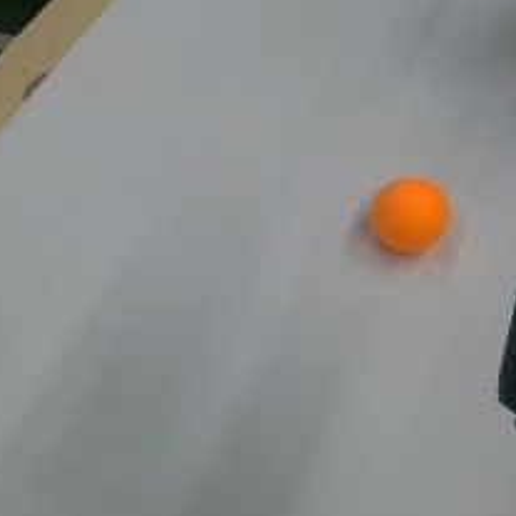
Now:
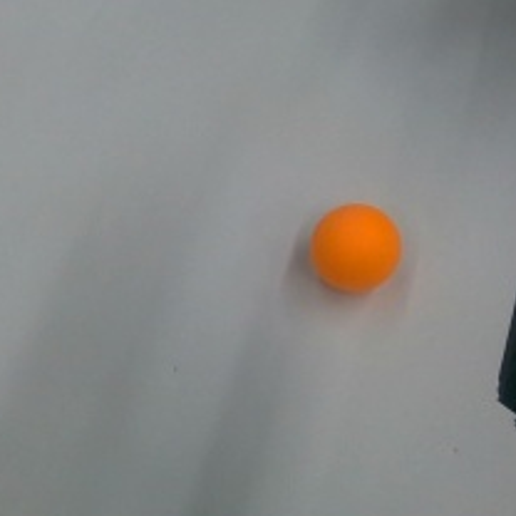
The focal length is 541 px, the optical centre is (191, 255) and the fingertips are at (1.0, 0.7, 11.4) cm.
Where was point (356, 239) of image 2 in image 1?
[411, 207]
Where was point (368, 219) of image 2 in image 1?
[423, 191]
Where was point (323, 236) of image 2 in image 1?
[383, 204]
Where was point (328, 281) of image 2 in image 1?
[384, 242]
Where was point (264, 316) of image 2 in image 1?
[320, 279]
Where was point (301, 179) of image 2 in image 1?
[366, 167]
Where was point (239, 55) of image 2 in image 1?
[319, 67]
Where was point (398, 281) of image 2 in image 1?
[445, 247]
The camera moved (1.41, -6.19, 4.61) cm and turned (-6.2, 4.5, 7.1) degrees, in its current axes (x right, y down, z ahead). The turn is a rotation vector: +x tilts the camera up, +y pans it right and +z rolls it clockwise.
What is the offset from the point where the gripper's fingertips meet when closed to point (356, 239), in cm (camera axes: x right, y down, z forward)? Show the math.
In image 1: (411, 207)
Lens distortion: small
Corrected for the turn = (411, 207) rotated by (6.2, -4.5, -7.1) degrees = (355, 125)
Parallax in y = 125 - 239 = -114 px
Pixels from centre = 125 - 255 = -130 px
Depth = (focal length * move down - pixels from centre * move ahead) / parallax = (541 * (-6.19) - (-130) * 4.61) / (-114) = (-3348.79 - (-599.3)) / (-114) = -2749.49 / (-114) = 24.1 cm
Right of the camera = (x - centre x) * depth / focal length = (356 - 191) * 24.1 / 541 = 7.4 cm
Down from the camera = (y - centre y) * depth / focal length = (239 - 255) * 24.1 / 541 = -0.7 cm
From the fingertips = (right, down, depth) - fingertips = (7.4, -0.7, 24.1) - (1.0, 0.7, 11.4) = (6.4, -1.4, 12.7) cm
Between the fingers? no
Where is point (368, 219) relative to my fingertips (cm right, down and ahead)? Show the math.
In image 1: (423, 191)
Lens distortion: small
Corrected for the turn = (423, 191) rotated by (6.2, -4.5, -7.1) degrees = (366, 108)
Parallax in y = 108 - 219 = -111 px
Pixels from centre = 108 - 255 = -147 px
Depth = (focal length * move down - pixels from centre * move ahead) / parallax = (541 * (-6.19) - (-147) * 4.61) / (-111) = (-3348.79 - (-677.67)) / (-111) = -2671.12 / (-111) = 24.1 cm
Right of the camera = (x - centre x) * depth / focal length = (368 - 191) * 24.1 / 541 = 7.9 cm
Down from the camera = (y - centre y) * depth / focal length = (219 - 255) * 24.1 / 541 = -1.6 cm
From the fingertips = (right, down, depth) - fingertips = (7.9, -1.6, 24.1) - (1.0, 0.7, 11.4) = (6.9, -2.3, 12.7) cm
Between the fingers? no
